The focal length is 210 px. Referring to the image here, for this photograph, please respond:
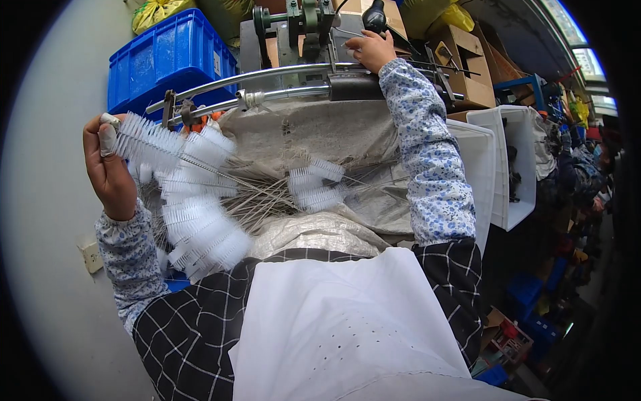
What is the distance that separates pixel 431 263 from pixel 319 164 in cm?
28.7

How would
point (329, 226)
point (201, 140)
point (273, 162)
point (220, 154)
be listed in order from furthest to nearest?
point (273, 162) > point (329, 226) > point (220, 154) > point (201, 140)

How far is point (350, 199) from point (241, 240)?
265 mm

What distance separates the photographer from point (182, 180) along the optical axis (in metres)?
0.308

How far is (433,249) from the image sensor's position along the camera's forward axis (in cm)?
21.3

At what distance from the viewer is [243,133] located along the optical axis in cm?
41.0

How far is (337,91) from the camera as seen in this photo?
30.6 cm

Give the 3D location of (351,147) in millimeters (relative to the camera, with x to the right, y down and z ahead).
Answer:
(69, -117, 448)

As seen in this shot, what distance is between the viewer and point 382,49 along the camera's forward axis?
26.5 cm

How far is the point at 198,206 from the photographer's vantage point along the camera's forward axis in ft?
1.060

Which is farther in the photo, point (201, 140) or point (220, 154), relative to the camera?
point (220, 154)

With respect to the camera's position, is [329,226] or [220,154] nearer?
[220,154]

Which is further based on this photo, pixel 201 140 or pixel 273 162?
pixel 273 162

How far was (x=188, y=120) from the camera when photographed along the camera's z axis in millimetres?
281

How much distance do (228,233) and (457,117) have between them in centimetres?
107.3

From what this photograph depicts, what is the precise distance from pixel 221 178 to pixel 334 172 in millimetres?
228

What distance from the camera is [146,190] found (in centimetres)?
51.8

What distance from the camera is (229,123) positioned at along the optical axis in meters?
0.391

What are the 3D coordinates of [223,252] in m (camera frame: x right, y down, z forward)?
(-0.155, 0.083, 0.298)

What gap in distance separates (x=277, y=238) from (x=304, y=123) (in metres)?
0.241

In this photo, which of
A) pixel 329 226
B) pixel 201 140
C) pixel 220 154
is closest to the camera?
pixel 201 140

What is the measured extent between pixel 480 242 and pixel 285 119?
3.058 feet

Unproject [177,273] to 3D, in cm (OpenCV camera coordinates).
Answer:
(-57.0, 29.1, 64.2)
